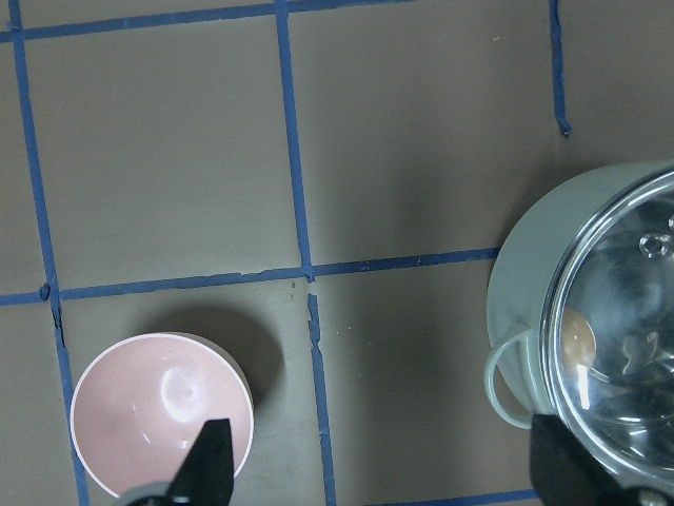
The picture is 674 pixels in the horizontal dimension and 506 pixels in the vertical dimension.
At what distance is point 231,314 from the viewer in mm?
460

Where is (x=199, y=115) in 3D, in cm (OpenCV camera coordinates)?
(-13.0, -12.5, 44.4)

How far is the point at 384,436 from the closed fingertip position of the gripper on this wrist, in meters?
0.332

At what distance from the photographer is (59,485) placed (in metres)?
0.475

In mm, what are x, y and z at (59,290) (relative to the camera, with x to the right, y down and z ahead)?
(-266, 36, 459)

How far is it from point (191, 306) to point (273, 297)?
0.078m

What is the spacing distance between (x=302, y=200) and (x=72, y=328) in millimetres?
251

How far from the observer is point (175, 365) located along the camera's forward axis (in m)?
0.454

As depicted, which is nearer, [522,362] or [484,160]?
[522,362]

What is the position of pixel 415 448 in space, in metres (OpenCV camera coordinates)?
(0.071, 0.189, 0.470)

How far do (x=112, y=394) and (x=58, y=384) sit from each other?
3.02 inches

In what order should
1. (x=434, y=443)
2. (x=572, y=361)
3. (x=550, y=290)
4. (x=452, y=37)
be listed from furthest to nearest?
1. (x=434, y=443)
2. (x=452, y=37)
3. (x=572, y=361)
4. (x=550, y=290)

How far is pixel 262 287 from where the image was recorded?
0.458 m

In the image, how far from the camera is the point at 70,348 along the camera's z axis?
464 millimetres

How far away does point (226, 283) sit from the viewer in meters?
0.457

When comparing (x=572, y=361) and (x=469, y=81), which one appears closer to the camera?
(x=572, y=361)

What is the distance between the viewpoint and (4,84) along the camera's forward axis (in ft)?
1.451

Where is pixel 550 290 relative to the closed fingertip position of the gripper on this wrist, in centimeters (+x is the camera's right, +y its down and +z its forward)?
(12.7, -3.3, 16.4)

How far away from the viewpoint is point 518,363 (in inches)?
13.76

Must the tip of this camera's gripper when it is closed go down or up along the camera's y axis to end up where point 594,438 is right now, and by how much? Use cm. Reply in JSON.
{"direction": "down", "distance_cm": 7.0}

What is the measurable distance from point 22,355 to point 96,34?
30.9 cm

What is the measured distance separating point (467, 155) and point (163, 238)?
0.954 feet

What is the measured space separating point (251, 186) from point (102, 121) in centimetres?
14.7

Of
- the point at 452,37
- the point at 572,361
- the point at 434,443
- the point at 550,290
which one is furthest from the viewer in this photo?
the point at 434,443

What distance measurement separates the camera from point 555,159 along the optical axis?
44.6 cm

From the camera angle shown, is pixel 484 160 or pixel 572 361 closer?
pixel 572 361

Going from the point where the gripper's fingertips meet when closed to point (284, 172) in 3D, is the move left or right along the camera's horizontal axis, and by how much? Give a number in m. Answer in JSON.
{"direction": "left", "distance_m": 0.064}
